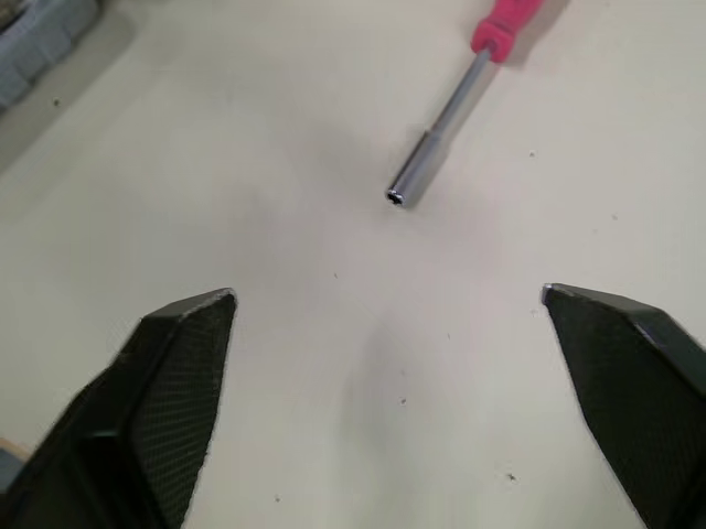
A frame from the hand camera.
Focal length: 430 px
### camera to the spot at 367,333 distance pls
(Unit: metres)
0.154

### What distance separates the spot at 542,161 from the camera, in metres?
0.175

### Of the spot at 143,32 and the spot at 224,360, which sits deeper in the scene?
spot at 143,32

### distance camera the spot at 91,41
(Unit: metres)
0.187

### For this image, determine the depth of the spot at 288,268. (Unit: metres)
0.161

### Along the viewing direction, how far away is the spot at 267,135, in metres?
0.178

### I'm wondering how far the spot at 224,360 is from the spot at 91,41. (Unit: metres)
0.174

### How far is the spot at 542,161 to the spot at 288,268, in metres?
0.112

